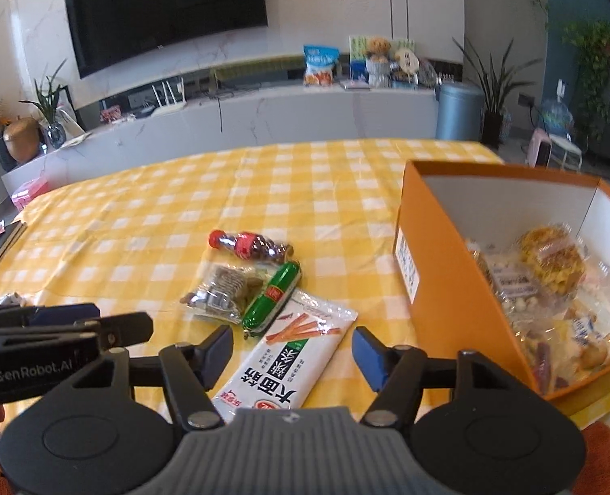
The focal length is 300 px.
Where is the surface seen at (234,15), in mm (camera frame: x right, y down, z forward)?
(-348, -1215, 1202)

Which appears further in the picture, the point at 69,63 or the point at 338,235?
the point at 69,63

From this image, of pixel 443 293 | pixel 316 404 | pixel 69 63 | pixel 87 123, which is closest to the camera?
pixel 443 293

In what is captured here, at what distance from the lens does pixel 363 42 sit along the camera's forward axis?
139.4 cm

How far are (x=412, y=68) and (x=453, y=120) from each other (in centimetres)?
41.0

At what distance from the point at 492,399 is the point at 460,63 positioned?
2054 mm

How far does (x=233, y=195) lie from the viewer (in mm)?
435

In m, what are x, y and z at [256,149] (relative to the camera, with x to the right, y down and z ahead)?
(-0.094, -0.192, 0.566)

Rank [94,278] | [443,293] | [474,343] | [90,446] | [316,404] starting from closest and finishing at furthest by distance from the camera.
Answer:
[90,446]
[474,343]
[443,293]
[316,404]
[94,278]

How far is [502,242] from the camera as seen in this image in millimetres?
295

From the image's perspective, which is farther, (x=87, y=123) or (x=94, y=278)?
(x=87, y=123)

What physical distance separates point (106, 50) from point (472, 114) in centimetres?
203.5

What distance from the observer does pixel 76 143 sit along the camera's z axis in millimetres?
1396

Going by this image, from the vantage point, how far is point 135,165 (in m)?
1.538

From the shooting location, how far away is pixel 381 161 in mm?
492

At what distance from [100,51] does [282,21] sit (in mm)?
1081

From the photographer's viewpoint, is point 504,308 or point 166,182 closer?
point 504,308

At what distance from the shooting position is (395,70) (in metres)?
1.424

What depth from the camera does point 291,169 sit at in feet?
1.593

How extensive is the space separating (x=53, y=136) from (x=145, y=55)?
840 millimetres

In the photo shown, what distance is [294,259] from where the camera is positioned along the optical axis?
323mm

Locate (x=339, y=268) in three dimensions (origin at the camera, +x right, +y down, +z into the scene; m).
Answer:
(0.035, 0.022, 0.308)

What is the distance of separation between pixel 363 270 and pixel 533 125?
2.334m
